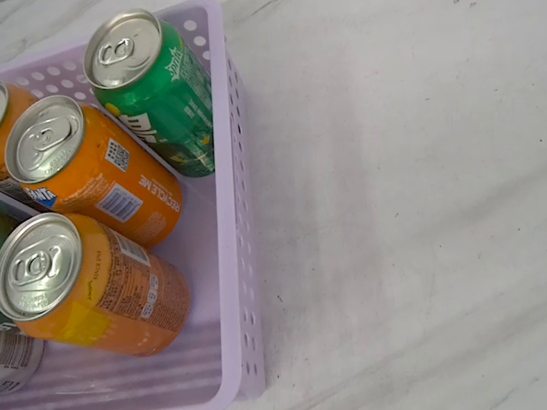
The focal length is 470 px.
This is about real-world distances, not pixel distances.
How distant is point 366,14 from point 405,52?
0.050 m

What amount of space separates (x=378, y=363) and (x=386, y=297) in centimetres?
3.9

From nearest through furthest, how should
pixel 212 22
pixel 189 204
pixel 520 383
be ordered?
1. pixel 520 383
2. pixel 212 22
3. pixel 189 204

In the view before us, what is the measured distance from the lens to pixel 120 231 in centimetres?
32.6

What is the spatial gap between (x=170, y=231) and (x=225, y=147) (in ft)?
0.352

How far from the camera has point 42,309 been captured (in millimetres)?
245

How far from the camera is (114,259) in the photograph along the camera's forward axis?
0.262 metres

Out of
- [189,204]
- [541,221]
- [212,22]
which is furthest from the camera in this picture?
[189,204]

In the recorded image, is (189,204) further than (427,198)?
Yes

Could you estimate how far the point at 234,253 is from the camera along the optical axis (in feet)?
0.836

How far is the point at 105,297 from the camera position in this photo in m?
0.256

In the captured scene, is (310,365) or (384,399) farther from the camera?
(310,365)

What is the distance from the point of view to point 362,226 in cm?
32.2

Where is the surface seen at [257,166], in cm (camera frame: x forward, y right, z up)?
(36.7, -1.2, 2.8)

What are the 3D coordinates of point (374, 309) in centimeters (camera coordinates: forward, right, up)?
(30.0, 6.6, -6.3)

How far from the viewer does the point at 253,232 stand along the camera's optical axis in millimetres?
343

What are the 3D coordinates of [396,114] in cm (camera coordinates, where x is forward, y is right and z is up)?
(34.4, 9.2, 6.3)

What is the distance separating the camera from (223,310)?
0.803ft

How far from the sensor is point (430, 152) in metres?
0.325

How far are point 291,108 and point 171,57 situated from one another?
0.118 m

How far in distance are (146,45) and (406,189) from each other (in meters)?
0.190

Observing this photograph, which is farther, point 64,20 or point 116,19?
point 64,20

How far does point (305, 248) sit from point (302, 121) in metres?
0.099
